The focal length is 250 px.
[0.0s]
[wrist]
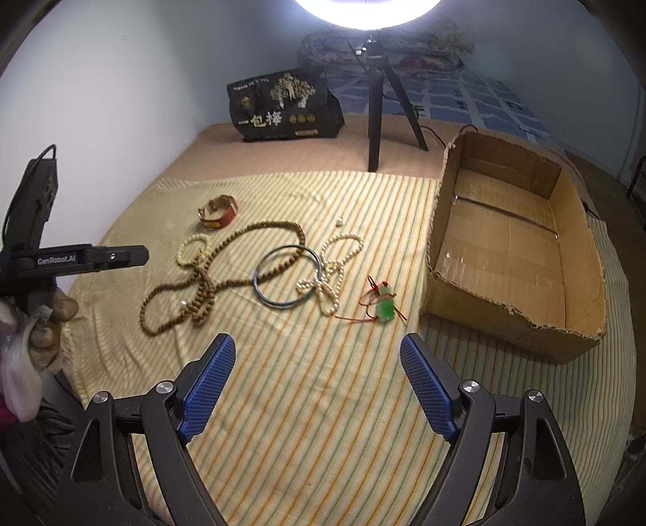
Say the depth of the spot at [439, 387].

By my estimate, the spot at [439, 387] is 2.8 inches from the camera.

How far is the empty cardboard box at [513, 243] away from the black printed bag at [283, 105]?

The distance of the empty cardboard box at [513, 243] from the black printed bag at [283, 105] is about 17.9 inches.

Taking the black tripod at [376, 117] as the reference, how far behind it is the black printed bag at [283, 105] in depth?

The distance from the camera to the black printed bag at [283, 105] exceeds that to the black tripod at [376, 117] by 4.3 inches.

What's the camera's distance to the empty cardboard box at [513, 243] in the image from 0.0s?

In camera coordinates, the empty cardboard box at [513, 243] in the image from 0.0s has a depth of 8.2 inches.

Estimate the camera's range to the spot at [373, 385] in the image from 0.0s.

The distance from the camera to the spot at [373, 385] in the image from 0.0s is 6.8 inches.

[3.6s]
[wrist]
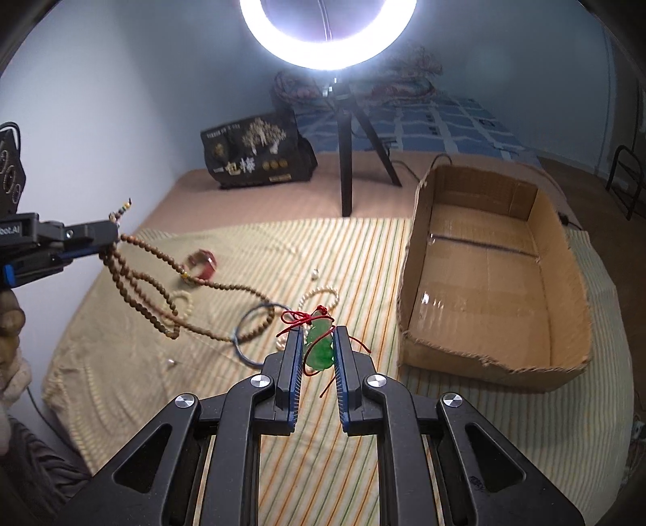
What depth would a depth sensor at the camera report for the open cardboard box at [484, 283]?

The depth at the open cardboard box at [484, 283] is 8.6 inches.

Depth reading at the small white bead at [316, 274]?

Seen from the camera, the small white bead at [316, 274] lies at a depth of 11.3 inches.

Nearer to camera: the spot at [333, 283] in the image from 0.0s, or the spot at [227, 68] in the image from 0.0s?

The nearer to the camera, of the spot at [333, 283] in the image from 0.0s and the spot at [227, 68] in the image from 0.0s, is the spot at [333, 283] in the image from 0.0s.

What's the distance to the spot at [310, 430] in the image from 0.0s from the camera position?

The camera sees the spot at [310, 430] in the image from 0.0s at a depth of 6.3 inches.

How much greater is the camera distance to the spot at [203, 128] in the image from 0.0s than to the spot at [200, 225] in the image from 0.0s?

From the viewpoint, the spot at [203, 128] in the image from 0.0s is farther than the spot at [200, 225] in the image from 0.0s by approximately 10.8 inches.

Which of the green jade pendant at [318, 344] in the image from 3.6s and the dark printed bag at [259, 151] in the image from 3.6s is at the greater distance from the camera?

Of the green jade pendant at [318, 344] in the image from 3.6s and the dark printed bag at [259, 151] in the image from 3.6s, the more remote from the camera is the dark printed bag.

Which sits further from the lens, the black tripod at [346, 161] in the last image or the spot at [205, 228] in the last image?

Given the spot at [205, 228] in the last image and the black tripod at [346, 161] in the last image, the farther one from the lens is the spot at [205, 228] in the last image.

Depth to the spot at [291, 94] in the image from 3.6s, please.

From where the picture was taken, the spot at [291, 94] in the image from 3.6s is about 36.6 inches away.

